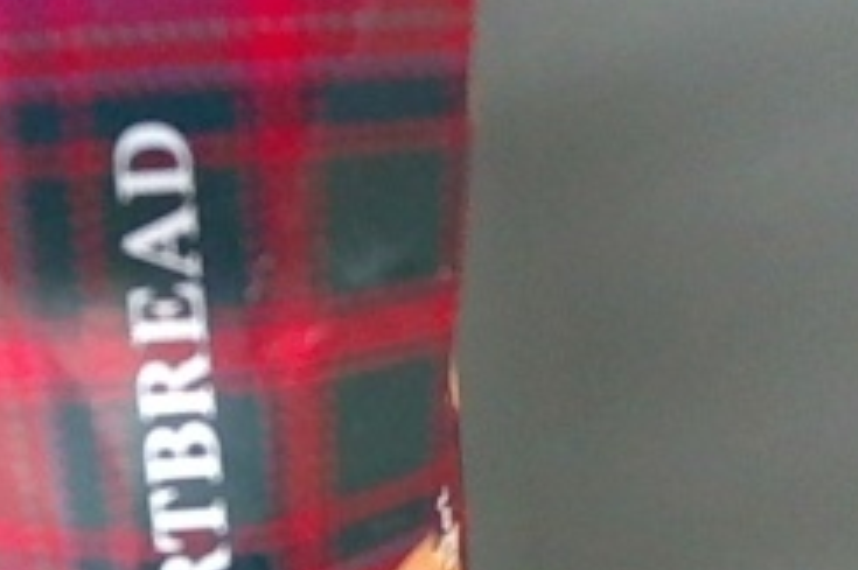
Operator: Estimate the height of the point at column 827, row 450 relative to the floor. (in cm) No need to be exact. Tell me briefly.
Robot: It's 0 centimeters up.
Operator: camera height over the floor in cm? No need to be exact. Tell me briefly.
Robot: The camera is at 34 centimeters.
